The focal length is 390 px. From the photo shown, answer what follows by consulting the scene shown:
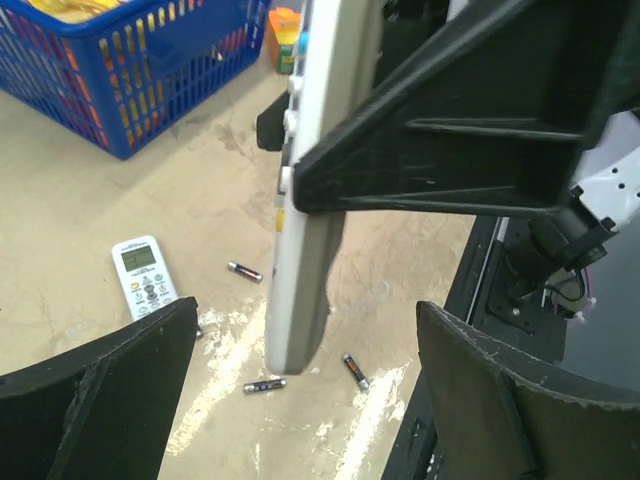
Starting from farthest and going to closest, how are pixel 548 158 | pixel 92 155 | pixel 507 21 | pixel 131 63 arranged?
pixel 92 155 > pixel 131 63 > pixel 548 158 > pixel 507 21

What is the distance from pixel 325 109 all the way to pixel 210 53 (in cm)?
52.6

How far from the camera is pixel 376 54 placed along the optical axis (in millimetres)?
108

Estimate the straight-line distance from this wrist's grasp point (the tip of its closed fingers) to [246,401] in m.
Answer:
0.294

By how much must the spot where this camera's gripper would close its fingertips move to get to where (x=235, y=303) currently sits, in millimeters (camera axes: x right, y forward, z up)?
(-97, 301, -45)

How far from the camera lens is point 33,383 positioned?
7.0 cm

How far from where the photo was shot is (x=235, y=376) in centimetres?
40.7

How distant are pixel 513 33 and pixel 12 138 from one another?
612mm

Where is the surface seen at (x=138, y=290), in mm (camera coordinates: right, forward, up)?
(-199, 411, -50)

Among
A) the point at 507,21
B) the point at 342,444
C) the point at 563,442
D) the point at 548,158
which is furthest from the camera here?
the point at 342,444

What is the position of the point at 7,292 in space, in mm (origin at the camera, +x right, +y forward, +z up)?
(-332, 401, -51)

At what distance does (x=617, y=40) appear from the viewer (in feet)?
0.305

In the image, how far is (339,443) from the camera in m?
0.395

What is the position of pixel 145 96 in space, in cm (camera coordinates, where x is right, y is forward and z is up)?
(-22.3, 47.6, 18.1)

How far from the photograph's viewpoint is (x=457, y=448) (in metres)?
0.101

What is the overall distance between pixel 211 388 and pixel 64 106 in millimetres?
383

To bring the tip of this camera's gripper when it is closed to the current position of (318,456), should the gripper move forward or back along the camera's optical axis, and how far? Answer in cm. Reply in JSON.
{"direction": "forward", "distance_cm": 23.6}

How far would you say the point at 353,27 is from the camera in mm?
97

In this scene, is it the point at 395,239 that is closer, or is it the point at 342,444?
the point at 342,444

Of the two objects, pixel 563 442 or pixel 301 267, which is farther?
pixel 301 267

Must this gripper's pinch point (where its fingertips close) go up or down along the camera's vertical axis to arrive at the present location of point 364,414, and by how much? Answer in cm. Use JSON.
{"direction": "down", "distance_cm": 15.9}

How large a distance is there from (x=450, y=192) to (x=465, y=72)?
0.033m

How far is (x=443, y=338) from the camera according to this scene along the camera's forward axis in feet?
0.373

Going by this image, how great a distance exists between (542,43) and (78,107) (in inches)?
19.86

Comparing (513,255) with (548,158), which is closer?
(548,158)

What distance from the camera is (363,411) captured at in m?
0.417
